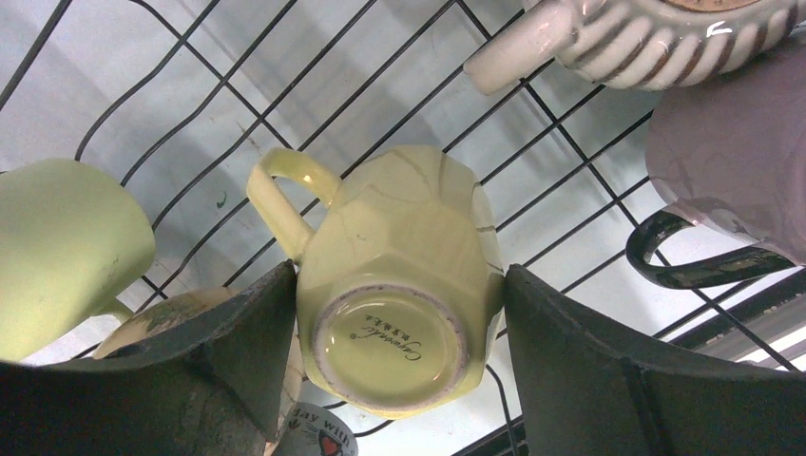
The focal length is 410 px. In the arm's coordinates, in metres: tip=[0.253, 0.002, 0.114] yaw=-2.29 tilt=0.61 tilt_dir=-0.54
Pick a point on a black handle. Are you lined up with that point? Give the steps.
Black handle: pixel (751, 261)
Spot straight below the gripper: (402, 274)
Offset right in the image ≈ 0.123 m
Offset up in the image ≈ 0.007 m
Image right, in the arm's axes = (cos(yaw), sin(yaw)) = (cos(-2.29), sin(-2.29)) = (-0.659, -0.752)
Image up, in the arm's axes = (-sin(yaw), cos(yaw)) = (0.752, -0.659)
Move = offset right × image right + offset up × image up = 0.123 × (-0.659, -0.752) + 0.007 × (0.752, -0.659) = (-0.076, -0.097) m
Target = tip + move = (0.253, 0.002) + (-0.076, -0.097) = (0.177, -0.095) m
Length of the move = √((-0.076)² + (-0.097)²) = 0.123 m
Lined up (within 0.02 m)? 0.123 ≥ 0.02, so no
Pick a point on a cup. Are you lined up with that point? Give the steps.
Cup: pixel (76, 235)
Spot straight below the gripper: (402, 274)
Offset right in the image ≈ -0.159 m
Offset up in the image ≈ 0.000 m
Image right, in the arm's axes = (cos(yaw), sin(yaw)) = (cos(-2.29), sin(-2.29)) = (-0.659, -0.752)
Image up, in the arm's axes = (-sin(yaw), cos(yaw)) = (0.752, -0.659)
Move = offset right × image right + offset up × image up = -0.159 × (-0.659, -0.752) + 0.000 × (0.752, -0.659) = (0.105, 0.120) m
Target = tip + move = (0.253, 0.002) + (0.105, 0.120) = (0.358, 0.122) m
Length of the move = √(0.105² + 0.120²) = 0.159 m
Lined up (within 0.02 m)? 0.159 ≥ 0.02, so no
